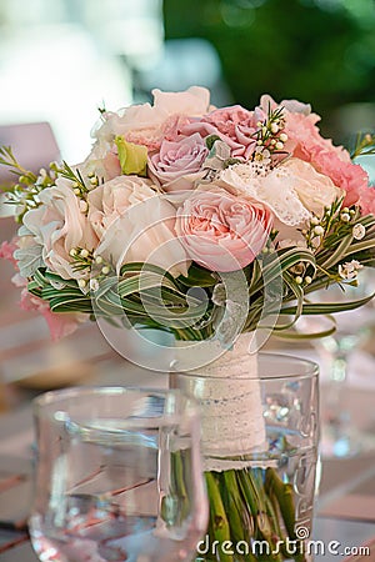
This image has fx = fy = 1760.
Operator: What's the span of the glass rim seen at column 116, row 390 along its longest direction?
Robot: The object referred to as the glass rim seen at column 116, row 390 is roughly 10.3 centimeters long.
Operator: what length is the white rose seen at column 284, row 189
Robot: The length of the white rose seen at column 284, row 189 is about 7.8 centimeters.
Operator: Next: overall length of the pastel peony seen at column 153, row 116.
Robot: At full length, the pastel peony seen at column 153, row 116 measures close to 8.2 centimeters.
